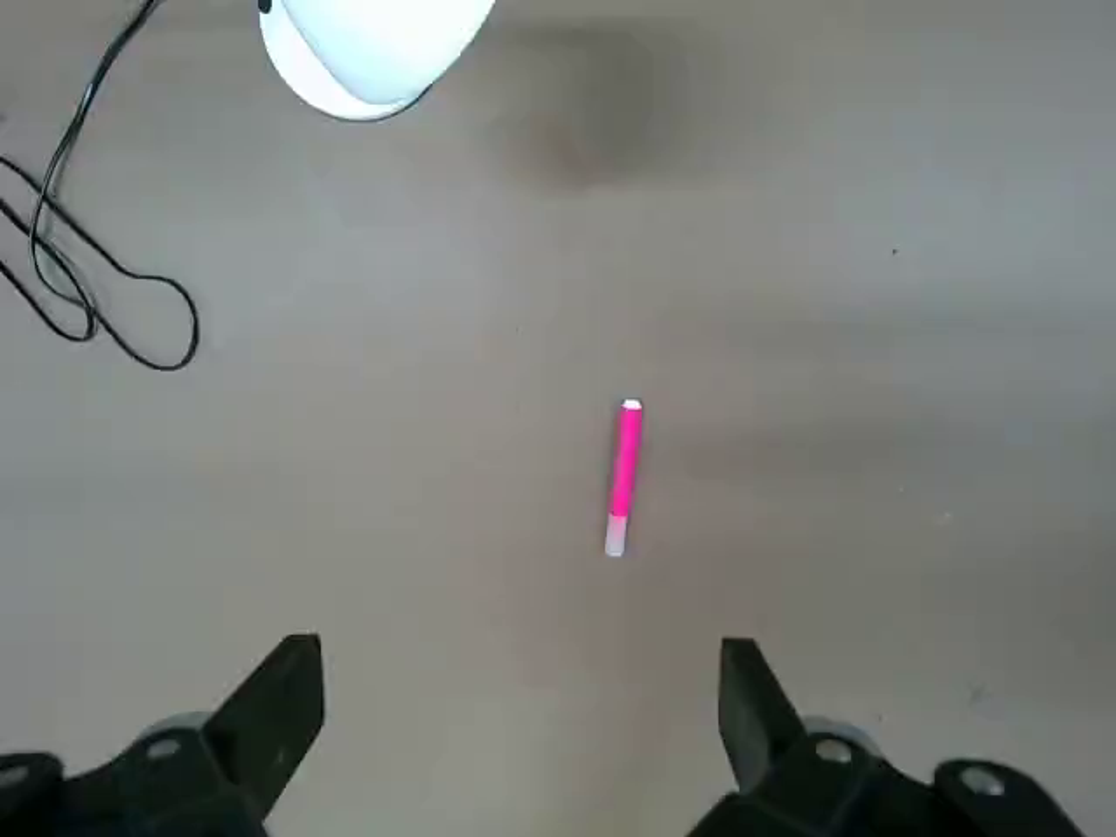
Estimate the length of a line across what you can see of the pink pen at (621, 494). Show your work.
Physical size: about 13.5 cm
Edge pixels: (615, 557), (632, 399)
Size in pixels = sqrt((632 - 615)^2 + (557 - 399)^2) = 159 px
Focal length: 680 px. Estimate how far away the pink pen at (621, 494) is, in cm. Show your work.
Distance from the camera = focal length * physical size / size in pixels = 680 * 13.5 / 159 = 57.7 cm
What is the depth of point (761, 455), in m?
0.56
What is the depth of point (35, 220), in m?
0.54
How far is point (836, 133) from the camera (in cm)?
50.4
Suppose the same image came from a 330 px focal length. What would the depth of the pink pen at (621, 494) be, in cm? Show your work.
Distance from the camera = focal length * physical size / size in pixels = 330 * 13.5 / 159 = 28.0 cm
